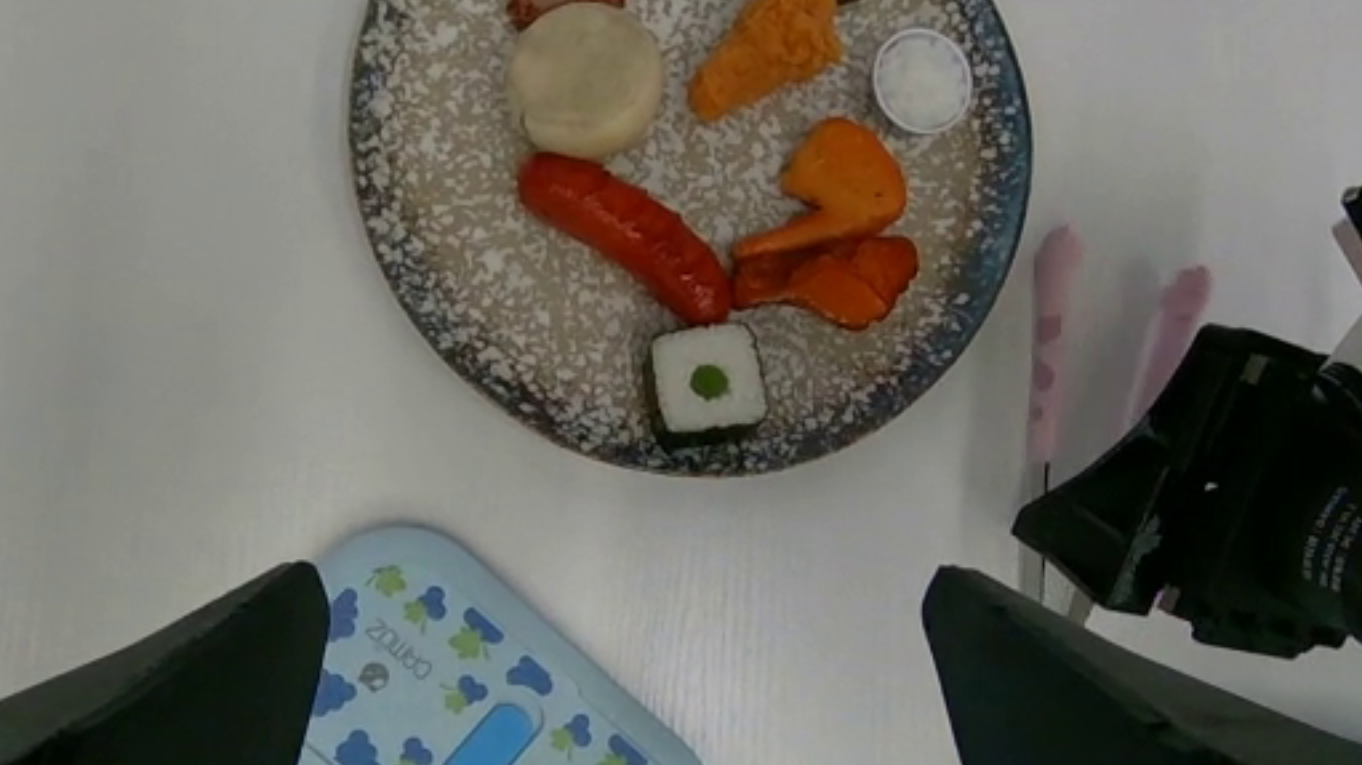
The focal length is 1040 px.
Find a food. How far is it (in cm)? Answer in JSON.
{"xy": [643, 235], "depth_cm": 38.4}
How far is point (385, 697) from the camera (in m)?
0.38
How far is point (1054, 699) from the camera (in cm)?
10.7
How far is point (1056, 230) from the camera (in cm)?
44.5
